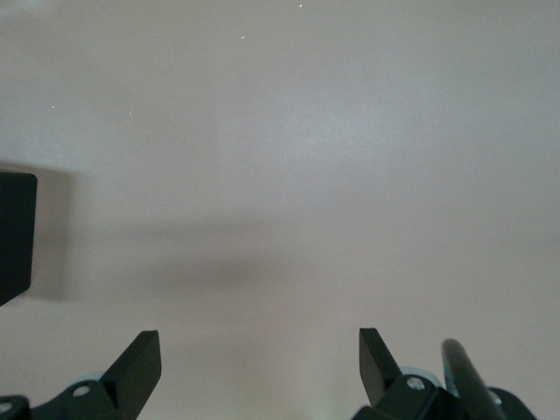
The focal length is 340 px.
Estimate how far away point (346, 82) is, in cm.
60.4
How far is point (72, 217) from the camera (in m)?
0.63
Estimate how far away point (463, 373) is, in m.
0.12
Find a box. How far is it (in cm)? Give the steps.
Location: (16, 232)
Endpoints: (18, 172), (18, 295)
Span in pixels = 295 - 172 = 123 px
Actual span ≈ 22.8 cm
Depth = focal length · actual span / span in pixels = 340 · 22.8 / 123 = 63.0 cm
